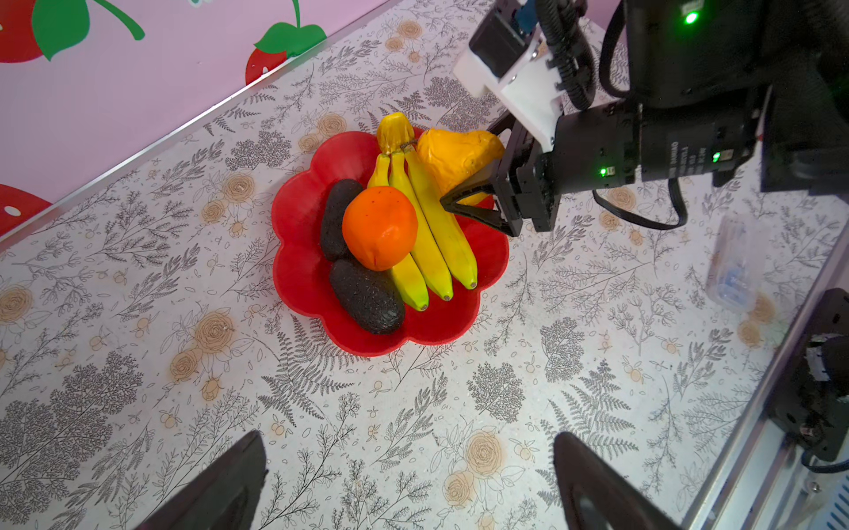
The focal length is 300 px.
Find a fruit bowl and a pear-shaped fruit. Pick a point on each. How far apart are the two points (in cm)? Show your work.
Fruit bowl: at (299, 274), depth ≈ 31.5 cm
Pear-shaped fruit: at (452, 153), depth ≈ 25.9 cm
Gap in the image plane ≈ 18.4 cm
Depth gap = 31.5 - 25.9 = 5.6 cm
Distance = sqrt(gap in the image plane^2 + depth gap^2) = sqrt(18.4^2 + 5.6^2) = 19.2 cm
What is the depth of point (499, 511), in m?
0.289
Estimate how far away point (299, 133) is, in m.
0.408
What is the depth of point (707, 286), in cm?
37.0
